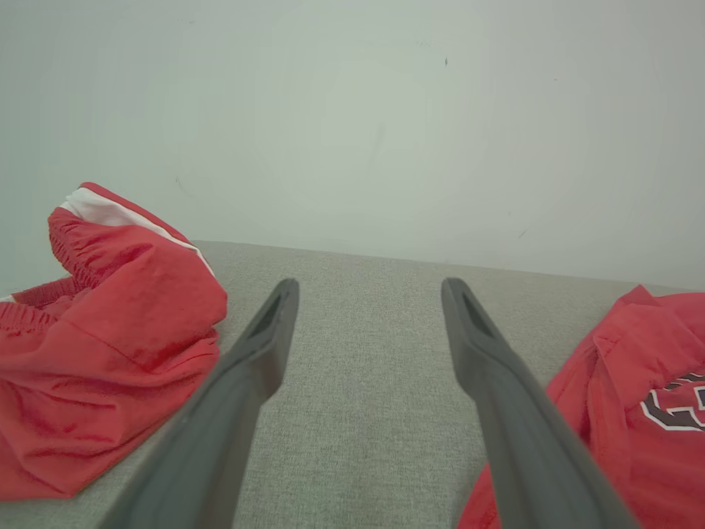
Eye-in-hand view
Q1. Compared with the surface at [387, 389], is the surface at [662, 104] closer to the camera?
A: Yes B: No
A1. B: No

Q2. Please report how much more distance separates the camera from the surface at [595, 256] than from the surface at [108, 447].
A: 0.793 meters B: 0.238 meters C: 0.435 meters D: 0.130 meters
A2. C: 0.435 meters

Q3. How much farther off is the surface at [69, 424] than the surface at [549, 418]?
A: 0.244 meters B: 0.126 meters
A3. B: 0.126 meters

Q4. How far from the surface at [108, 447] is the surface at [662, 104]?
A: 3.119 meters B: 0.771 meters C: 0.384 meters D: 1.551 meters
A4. B: 0.771 meters

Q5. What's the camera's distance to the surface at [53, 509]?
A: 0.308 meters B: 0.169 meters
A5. B: 0.169 meters

